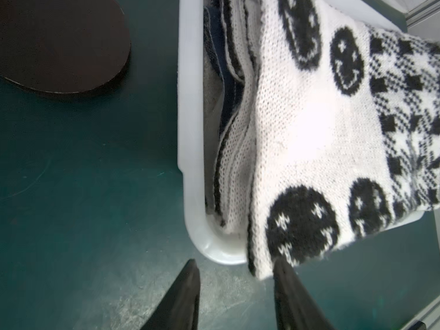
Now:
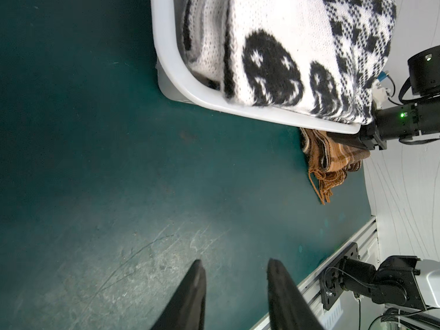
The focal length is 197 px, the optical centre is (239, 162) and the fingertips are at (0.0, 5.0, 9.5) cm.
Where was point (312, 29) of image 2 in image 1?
[355, 133]
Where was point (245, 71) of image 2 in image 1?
[268, 247]
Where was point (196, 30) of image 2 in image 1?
[225, 191]
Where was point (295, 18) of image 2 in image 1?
[333, 132]
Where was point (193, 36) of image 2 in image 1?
[222, 198]
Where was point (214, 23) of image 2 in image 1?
[241, 187]
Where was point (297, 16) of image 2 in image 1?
[336, 127]
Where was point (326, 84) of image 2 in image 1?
[371, 203]
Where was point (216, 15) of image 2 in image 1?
[243, 176]
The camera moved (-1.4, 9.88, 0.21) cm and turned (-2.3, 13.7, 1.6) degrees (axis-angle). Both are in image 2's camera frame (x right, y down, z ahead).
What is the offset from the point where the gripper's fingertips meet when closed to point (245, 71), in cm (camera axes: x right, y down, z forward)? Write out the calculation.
Match in image 1: (268, 247)
Lens distortion: small
Corrected for the turn = (268, 247) rotated by (2.3, -13.7, -1.6) degrees = (223, 237)
Parallax in y = 237 - 71 = 166 px
Pixels from centre = 237 - 162 = 75 px
Depth = (focal length * move down - pixels from centre * move ahead) / parallax = (197 * 9.88 - 75 * 0.21) / 166 = (1946.36 - 15.75) / 166 = 1930.61 / 166 = 11.6 cm
Right of the camera ~ 0.4 cm
Down from the camera ~ -5.0 cm
From the fingertips = (right, down, depth) - fingertips = (0.4, -5.0, 11.6) - (0.0, 5.0, 9.5) = (0.4, -10.0, 2.1) cm
Would closing now pinch that exact spot? no
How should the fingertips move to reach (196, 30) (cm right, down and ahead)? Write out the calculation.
Match in image 1: (225, 191)
Lens distortion: small
Corrected for the turn = (225, 191) rotated by (2.3, -13.7, -1.6) degrees = (177, 185)
Parallax in y = 185 - 30 = 155 px
Pixels from centre = 185 - 162 = 23 px
Depth = (focal length * move down - pixels from centre * move ahead) / parallax = (197 * 9.88 - 23 * 0.21) / 155 = (1946.36 - 4.83) / 155 = 1941.53 / 155 = 12.5 cm
Right of the camera ~ -2.7 cm
Down from the camera ~ -7.8 cm
From the fingertips = (right, down, depth) - fingertips = (-2.7, -7.8, 12.5) - (0.0, 5.0, 9.5) = (-2.7, -12.8, 3.0) cm
Would closing now pinch that exact spot? no
